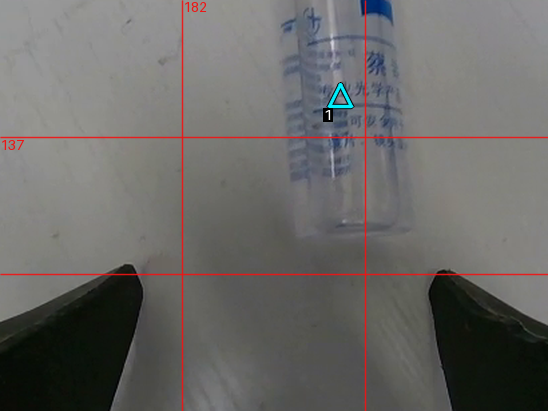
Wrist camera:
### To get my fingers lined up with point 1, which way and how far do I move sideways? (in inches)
right 0.6 in

